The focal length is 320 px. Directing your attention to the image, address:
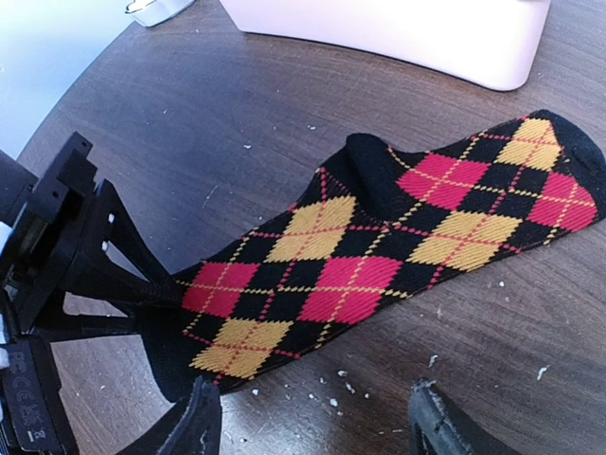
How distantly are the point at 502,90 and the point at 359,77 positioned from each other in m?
0.104

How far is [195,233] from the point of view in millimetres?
201

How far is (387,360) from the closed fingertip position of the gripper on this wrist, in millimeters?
59

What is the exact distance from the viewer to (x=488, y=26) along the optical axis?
136mm

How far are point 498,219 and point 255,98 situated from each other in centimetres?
19.6

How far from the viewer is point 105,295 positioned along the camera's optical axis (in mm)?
123

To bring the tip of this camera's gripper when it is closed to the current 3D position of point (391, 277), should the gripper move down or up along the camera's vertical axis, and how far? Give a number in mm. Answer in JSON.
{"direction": "up", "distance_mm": 30}

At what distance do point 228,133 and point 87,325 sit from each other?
165 millimetres

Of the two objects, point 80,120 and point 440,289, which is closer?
point 440,289

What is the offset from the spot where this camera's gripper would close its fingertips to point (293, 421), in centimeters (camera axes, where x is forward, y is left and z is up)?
(4.5, 0.9, -4.1)

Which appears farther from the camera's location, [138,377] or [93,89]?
[93,89]

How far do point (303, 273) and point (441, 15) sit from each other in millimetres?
170

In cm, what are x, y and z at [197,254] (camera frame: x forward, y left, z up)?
(19.4, 6.9, -1.8)

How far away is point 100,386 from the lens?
17.3 cm

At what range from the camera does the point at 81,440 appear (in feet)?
0.520

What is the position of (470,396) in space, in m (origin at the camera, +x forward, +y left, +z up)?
(0.120, -0.074, -0.078)

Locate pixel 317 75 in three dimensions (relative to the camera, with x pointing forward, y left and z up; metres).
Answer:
(0.232, -0.008, 0.117)

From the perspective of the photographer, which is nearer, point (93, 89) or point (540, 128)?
point (540, 128)

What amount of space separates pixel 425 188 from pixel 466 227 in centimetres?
3.0

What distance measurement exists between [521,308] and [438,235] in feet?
0.186

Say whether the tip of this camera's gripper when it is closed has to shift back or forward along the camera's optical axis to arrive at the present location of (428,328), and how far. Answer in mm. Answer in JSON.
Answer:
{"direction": "forward", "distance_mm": 47}

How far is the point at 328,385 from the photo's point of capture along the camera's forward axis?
5.55 inches

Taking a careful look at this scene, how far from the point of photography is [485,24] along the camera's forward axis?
5.34 inches

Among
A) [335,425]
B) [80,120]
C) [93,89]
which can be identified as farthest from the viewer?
[93,89]

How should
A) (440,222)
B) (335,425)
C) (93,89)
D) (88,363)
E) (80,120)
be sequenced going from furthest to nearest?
(93,89)
(80,120)
(88,363)
(440,222)
(335,425)

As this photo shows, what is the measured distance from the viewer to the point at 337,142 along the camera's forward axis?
199mm

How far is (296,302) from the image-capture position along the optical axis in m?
0.159
